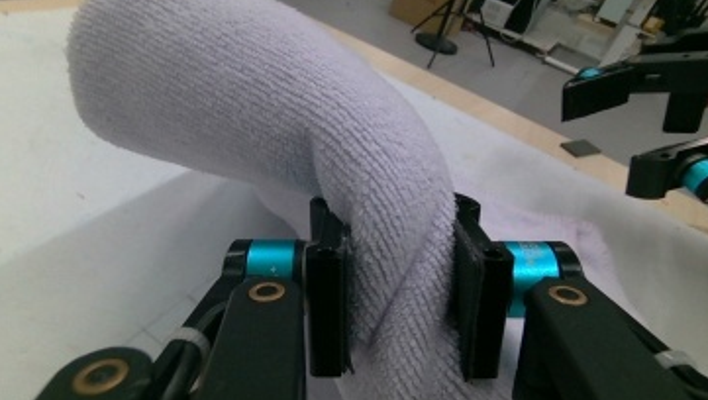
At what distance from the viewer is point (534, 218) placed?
255 millimetres

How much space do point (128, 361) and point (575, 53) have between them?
3.86m

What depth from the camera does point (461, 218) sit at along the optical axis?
0.292ft

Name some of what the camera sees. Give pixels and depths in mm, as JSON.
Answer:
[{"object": "towel", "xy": [267, 118], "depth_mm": 89}]

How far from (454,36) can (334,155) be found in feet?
9.81

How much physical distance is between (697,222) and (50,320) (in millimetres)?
438

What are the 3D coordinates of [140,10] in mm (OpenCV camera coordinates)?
(-45, -40, 89)

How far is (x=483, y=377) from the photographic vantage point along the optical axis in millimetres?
76

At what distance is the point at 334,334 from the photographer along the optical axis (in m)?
0.08

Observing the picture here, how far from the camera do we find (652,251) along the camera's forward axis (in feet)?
0.90

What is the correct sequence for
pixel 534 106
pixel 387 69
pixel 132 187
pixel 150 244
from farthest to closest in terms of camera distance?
pixel 534 106
pixel 387 69
pixel 132 187
pixel 150 244

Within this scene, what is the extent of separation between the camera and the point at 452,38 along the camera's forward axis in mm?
2777

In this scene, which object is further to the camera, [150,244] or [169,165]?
[169,165]

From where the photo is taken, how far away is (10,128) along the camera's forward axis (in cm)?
20.5

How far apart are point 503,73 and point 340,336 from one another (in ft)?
8.76

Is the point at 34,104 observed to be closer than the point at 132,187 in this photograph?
No

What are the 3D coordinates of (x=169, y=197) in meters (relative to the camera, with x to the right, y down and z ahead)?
(-0.086, -0.001, 0.197)

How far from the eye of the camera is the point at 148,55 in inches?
3.52
